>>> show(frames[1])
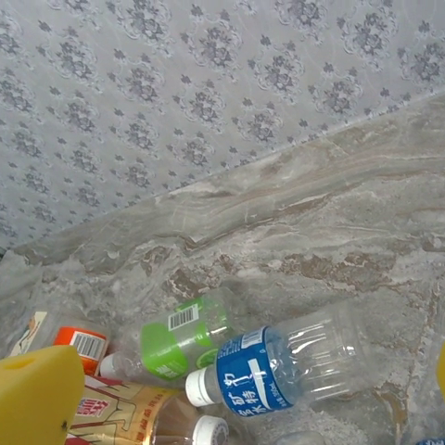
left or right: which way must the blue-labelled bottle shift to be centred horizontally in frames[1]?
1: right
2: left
2: left
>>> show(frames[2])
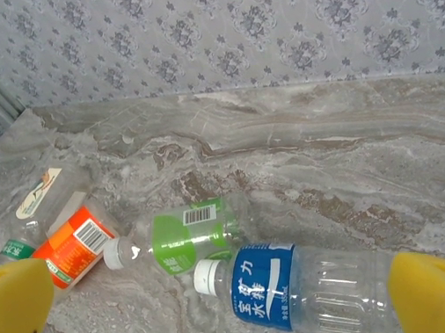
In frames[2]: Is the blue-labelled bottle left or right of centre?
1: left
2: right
2: right
